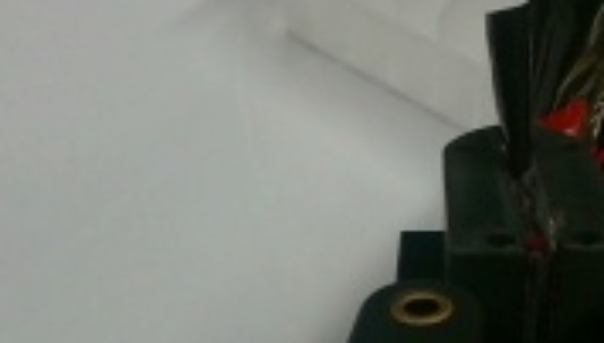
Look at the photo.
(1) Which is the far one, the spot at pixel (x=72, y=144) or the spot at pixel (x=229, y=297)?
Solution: the spot at pixel (x=72, y=144)
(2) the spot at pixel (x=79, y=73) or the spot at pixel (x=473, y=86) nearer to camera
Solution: the spot at pixel (x=473, y=86)
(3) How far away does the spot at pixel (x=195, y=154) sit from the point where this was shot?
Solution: about 35.4 cm
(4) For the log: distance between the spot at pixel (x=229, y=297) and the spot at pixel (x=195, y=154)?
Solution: about 8.0 cm
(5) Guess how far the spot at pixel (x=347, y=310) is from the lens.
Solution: about 29.4 cm
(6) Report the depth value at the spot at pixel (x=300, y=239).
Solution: about 31.9 cm
